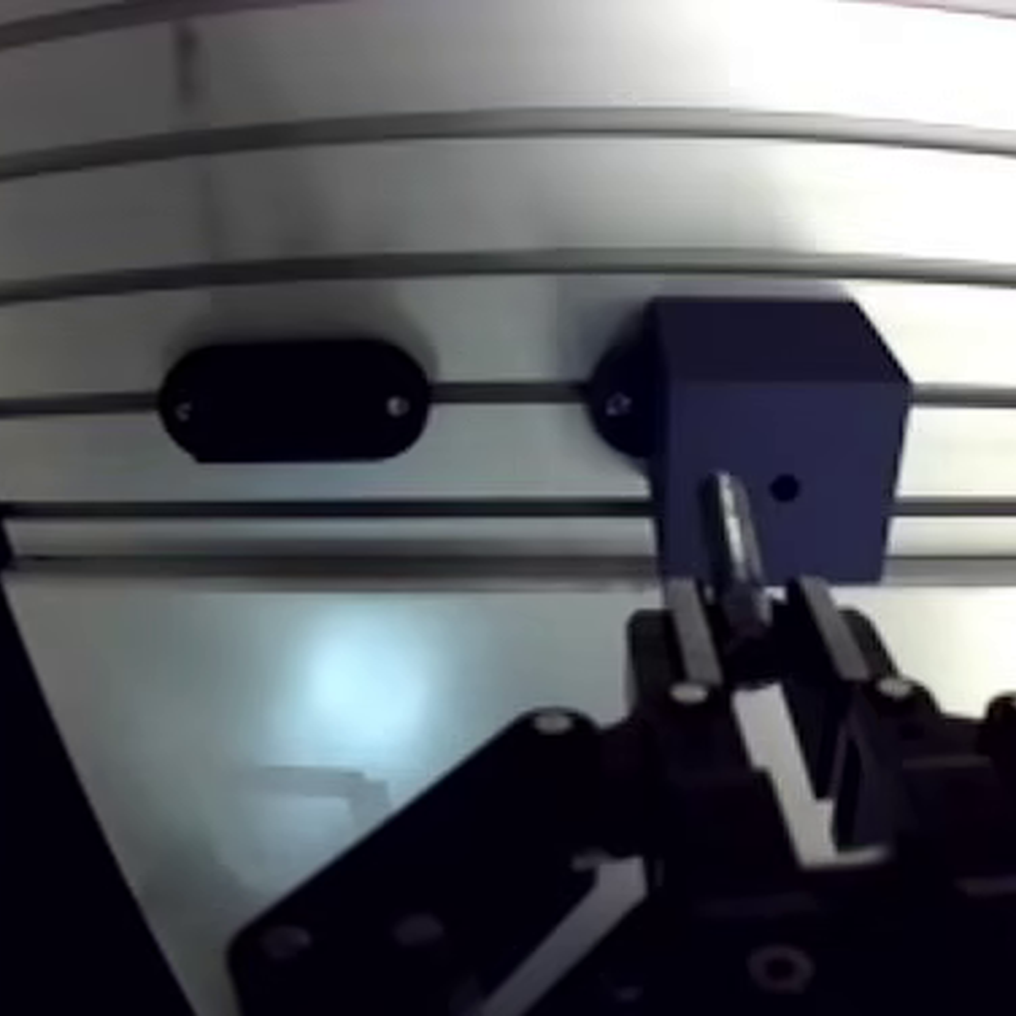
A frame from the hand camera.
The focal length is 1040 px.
**Should a rope on the black oval holder @ (306, 401) be pulled leftwards to centre it in the frame?
Options: yes | no**
no

**Which half of the photo could be discarded by mistake without losing the black oval holder @ (306, 401), right or left?
Options: left | right**
right

